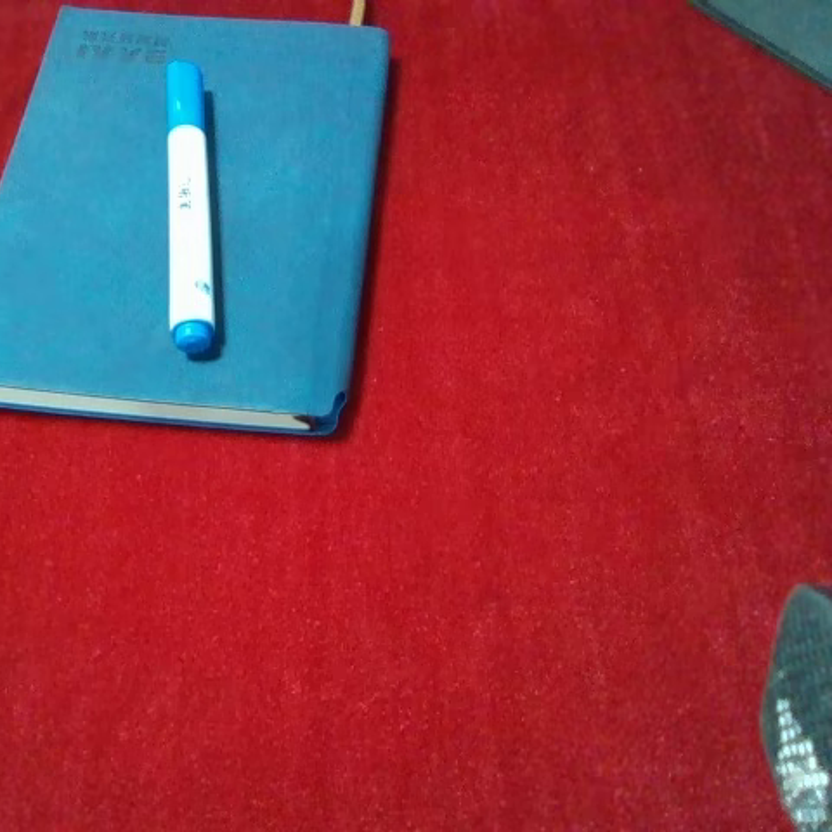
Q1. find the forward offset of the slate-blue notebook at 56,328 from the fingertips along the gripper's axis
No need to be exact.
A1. 11 in

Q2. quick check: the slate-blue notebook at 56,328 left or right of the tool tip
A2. left

